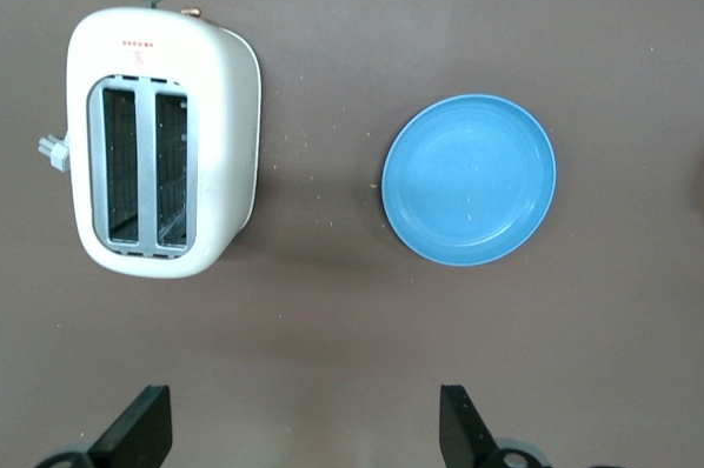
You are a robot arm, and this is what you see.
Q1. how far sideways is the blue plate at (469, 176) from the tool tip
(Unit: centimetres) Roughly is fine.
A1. right by 17

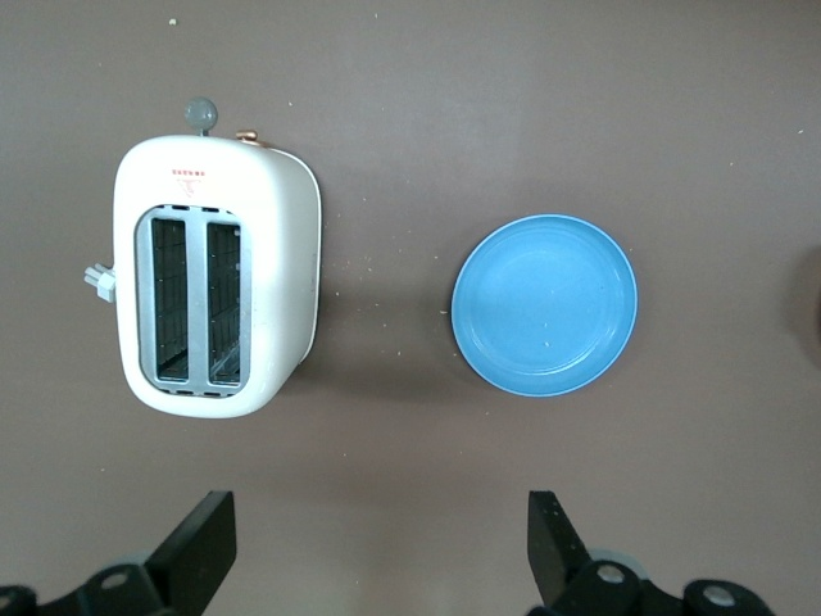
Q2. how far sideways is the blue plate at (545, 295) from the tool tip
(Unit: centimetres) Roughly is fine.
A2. right by 15

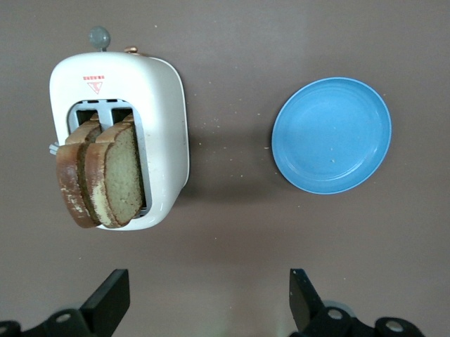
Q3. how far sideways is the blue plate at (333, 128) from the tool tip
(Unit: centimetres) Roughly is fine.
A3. right by 19

